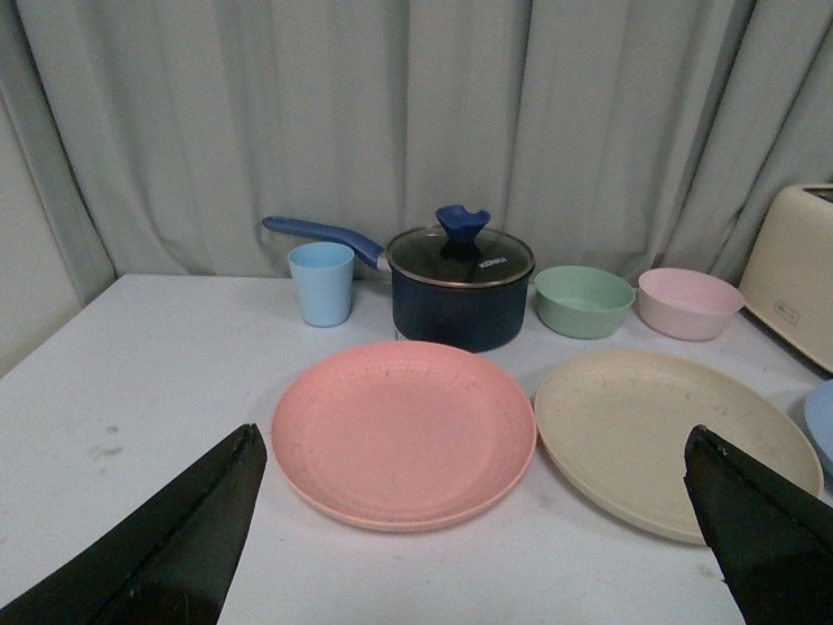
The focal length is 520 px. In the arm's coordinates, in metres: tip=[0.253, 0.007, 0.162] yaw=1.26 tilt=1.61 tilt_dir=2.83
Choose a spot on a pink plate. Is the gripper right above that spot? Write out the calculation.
Pink plate: pixel (405, 434)
Where the gripper would land: below the picture
Gap right in the picture ≈ -0.008 m
Gap up in the picture ≈ 0.283 m
Picture right, in the arm's axes = (cos(yaw), sin(yaw)) = (cos(1.26), sin(1.26)) = (0.306, 0.952)
Picture up, in the arm's axes = (-sin(yaw), cos(yaw)) = (-0.952, 0.306)
Move = gap right * picture right + gap up * picture up = -0.008 * (0.306, 0.952) + 0.283 * (-0.952, 0.306) = (-0.272, 0.079) m
Target = tip + move = (0.253, 0.007) + (-0.272, 0.079) = (-0.019, 0.086) m
Distance to move = sqrt((-0.272)^2 + 0.079^2) = 0.283 m
Lined up (within 0.02 m)? 0.283 >= 0.02, so no
